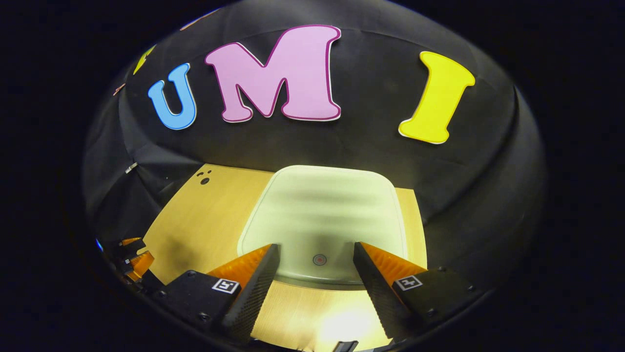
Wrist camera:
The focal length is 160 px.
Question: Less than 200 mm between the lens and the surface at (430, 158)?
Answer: No

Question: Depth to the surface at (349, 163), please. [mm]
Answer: 487

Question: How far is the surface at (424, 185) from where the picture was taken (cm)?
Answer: 48.5

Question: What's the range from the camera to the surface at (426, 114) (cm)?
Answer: 26.2

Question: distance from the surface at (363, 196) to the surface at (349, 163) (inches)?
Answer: 11.4

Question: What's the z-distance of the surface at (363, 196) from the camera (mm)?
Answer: 216

